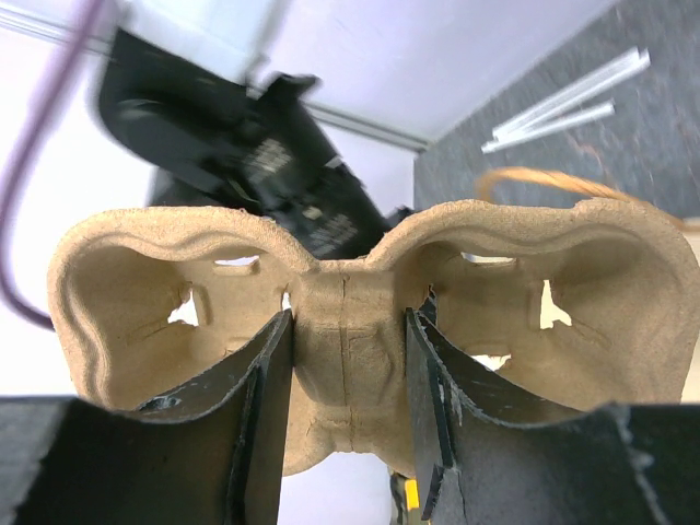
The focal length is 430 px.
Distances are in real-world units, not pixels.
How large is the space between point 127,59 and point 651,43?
565mm

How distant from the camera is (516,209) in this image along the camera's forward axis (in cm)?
12.4

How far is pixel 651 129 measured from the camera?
1.554 feet

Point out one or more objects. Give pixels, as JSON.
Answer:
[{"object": "carrier", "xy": [547, 252]}]

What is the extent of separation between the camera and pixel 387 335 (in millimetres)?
138

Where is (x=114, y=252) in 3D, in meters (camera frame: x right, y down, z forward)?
(-0.086, -0.004, 0.152)

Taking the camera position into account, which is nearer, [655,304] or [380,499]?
[655,304]

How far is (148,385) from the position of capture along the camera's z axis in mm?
173

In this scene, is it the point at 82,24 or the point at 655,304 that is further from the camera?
the point at 82,24

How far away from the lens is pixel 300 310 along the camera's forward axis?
14.2 cm

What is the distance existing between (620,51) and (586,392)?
53.4cm

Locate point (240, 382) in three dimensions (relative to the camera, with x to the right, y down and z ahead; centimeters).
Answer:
(-2.3, 2.3, 8.3)

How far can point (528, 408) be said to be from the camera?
0.067 m

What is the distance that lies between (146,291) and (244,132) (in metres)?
0.096

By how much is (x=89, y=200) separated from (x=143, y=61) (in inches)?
23.96

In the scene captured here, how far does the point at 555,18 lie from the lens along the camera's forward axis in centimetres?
60.3

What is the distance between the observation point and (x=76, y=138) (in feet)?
2.256

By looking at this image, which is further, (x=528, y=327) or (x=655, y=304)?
(x=528, y=327)
